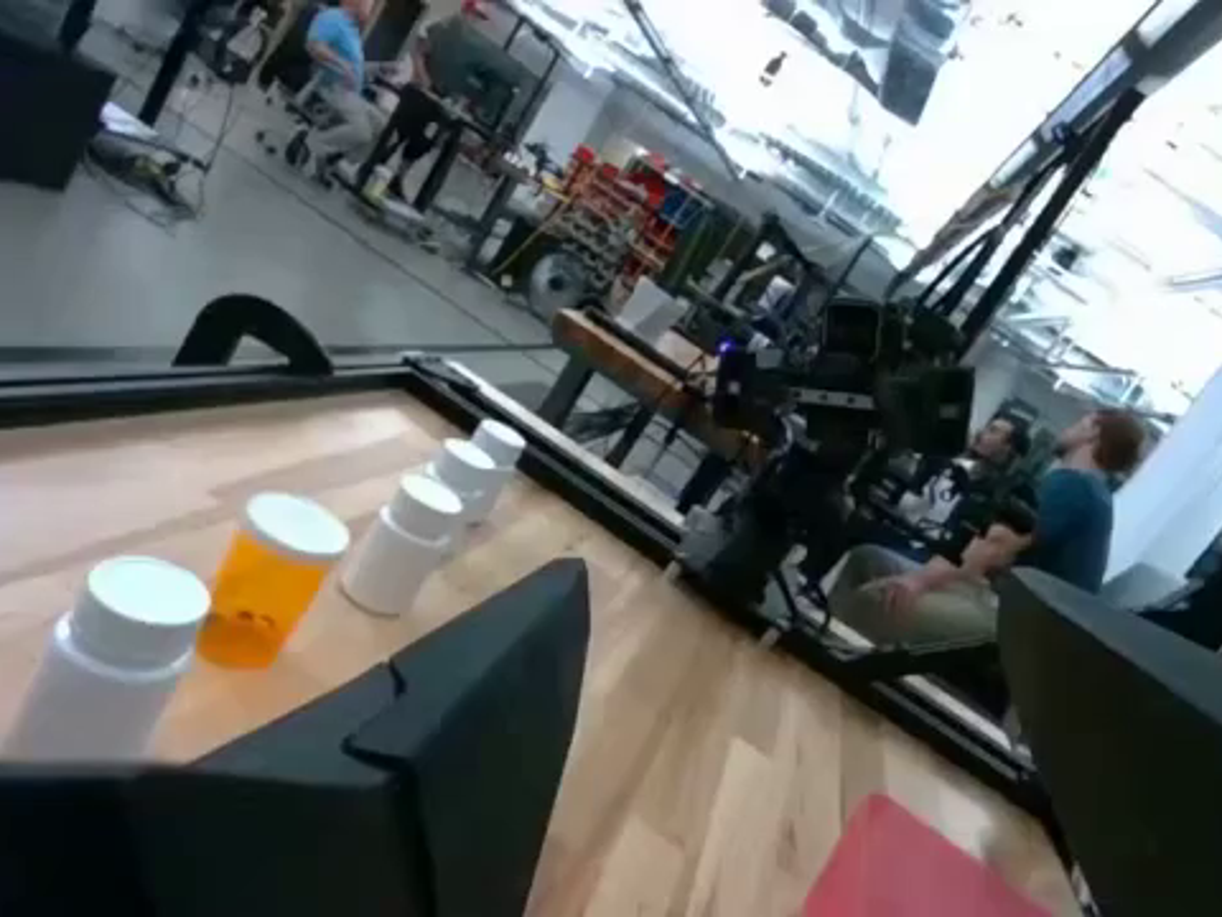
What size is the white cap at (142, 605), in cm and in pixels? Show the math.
Physical size ≈ 3.5 cm
Edge pixels: (118, 662), (161, 562)
Size in pixels = √((161 - 118)² + (662 - 562)²) = 109 px
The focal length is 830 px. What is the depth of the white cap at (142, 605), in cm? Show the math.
Depth = focal length · physical size / size in pixels = 830 · 3.5 / 109 = 26.7 cm
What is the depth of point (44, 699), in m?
0.254
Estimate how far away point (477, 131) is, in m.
4.689
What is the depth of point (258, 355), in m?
0.631
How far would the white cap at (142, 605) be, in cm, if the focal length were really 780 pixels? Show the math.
Depth = focal length · physical size / size in pixels = 780 · 3.5 / 109 = 25.0 cm
